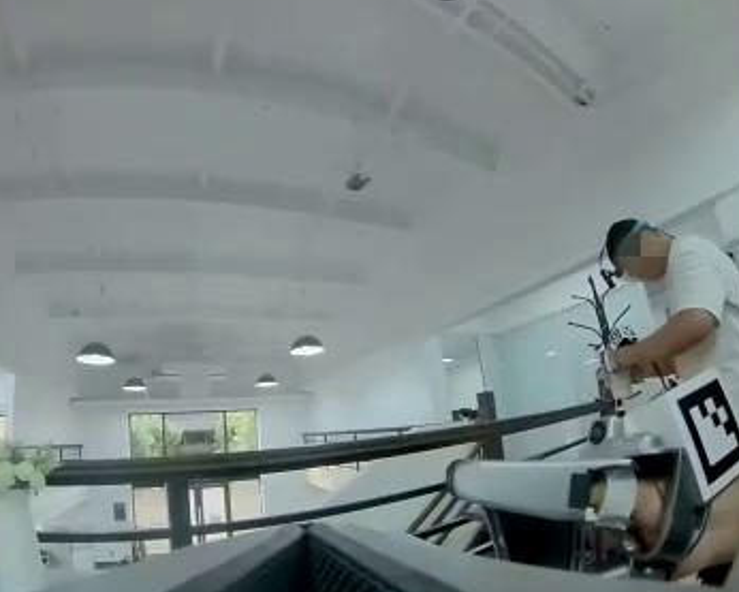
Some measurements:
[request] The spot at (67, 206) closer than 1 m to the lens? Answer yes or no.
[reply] No.
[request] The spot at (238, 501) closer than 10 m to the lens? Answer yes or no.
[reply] Yes.
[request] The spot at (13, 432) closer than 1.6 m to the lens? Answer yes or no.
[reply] No.
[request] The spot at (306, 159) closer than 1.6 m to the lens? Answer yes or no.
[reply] No.
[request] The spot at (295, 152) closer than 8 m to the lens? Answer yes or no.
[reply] Yes.
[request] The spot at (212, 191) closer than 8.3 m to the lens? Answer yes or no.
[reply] Yes.
